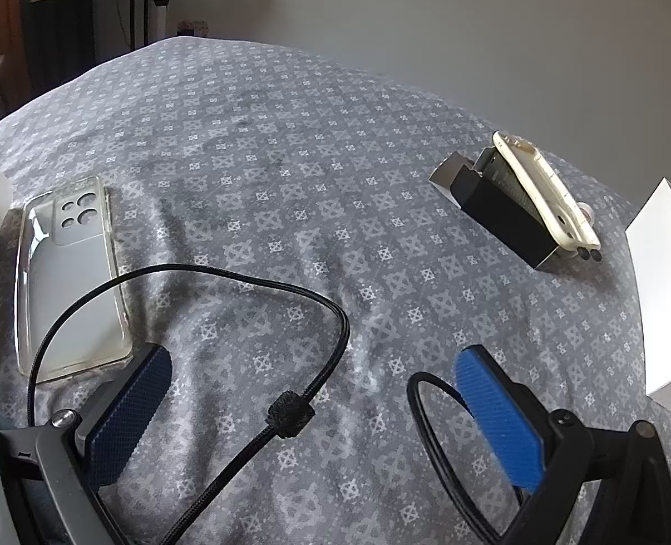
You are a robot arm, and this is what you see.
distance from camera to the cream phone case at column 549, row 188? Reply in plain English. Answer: The z-distance from the camera to the cream phone case at column 549, row 188 is 29.5 cm.
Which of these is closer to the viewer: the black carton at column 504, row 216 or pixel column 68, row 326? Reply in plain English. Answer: In the depth comparison of the black carton at column 504, row 216 and pixel column 68, row 326, the closer one is pixel column 68, row 326.
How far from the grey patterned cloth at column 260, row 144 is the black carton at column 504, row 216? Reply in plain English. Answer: The 3D distance between the black carton at column 504, row 216 and the grey patterned cloth at column 260, row 144 comes to 22.6 cm.
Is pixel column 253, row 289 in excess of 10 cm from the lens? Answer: Yes
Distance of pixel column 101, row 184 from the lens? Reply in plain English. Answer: Pixel column 101, row 184 has a depth from the camera of 21.4 cm.
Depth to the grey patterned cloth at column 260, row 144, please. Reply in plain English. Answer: The grey patterned cloth at column 260, row 144 lies at roughly 28.3 cm from the camera.
